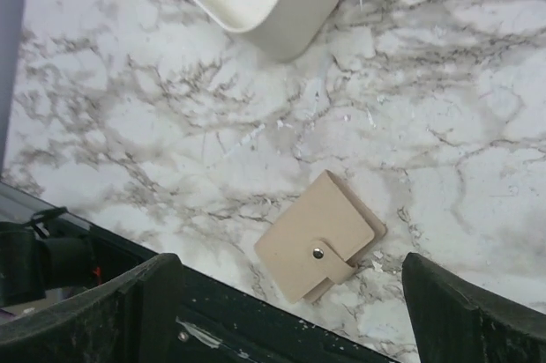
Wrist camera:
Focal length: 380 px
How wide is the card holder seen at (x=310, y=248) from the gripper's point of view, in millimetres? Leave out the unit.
109
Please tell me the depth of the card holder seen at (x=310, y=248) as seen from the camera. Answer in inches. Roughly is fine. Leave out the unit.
13
